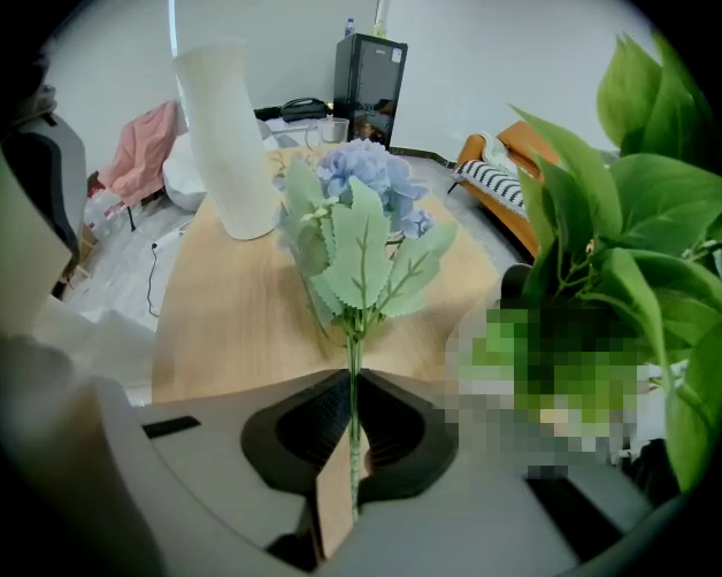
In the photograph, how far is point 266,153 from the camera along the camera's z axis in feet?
0.553

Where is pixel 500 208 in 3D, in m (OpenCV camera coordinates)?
(0.935, -0.528, 0.922)

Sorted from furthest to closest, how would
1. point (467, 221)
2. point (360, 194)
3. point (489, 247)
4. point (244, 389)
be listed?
1. point (467, 221)
2. point (489, 247)
3. point (244, 389)
4. point (360, 194)

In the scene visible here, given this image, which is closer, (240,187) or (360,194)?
(360,194)

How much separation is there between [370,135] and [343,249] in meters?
1.601

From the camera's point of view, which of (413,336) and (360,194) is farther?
(413,336)

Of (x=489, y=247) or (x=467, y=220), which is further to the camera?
(x=467, y=220)

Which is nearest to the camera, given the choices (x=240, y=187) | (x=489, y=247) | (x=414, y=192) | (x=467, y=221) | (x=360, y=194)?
(x=360, y=194)

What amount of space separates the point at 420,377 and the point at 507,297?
111mm

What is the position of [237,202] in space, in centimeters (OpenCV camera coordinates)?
(-15.3, -10.7, 17.5)

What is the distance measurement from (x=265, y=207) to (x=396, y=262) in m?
0.206

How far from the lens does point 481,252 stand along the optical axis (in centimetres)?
27.1

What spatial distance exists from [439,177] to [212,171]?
2.019 metres

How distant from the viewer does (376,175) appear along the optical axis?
0.312ft

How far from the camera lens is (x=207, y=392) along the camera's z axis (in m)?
0.121

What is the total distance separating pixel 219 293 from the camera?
0.579ft

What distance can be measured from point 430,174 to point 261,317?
205.6 centimetres

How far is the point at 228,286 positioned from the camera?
183 mm

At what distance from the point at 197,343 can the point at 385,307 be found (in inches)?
8.02

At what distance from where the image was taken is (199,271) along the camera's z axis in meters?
0.188

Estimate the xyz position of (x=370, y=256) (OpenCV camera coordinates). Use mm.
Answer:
(5, -18, 96)

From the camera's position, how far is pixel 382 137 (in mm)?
1163

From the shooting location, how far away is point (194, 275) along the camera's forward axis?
184 millimetres
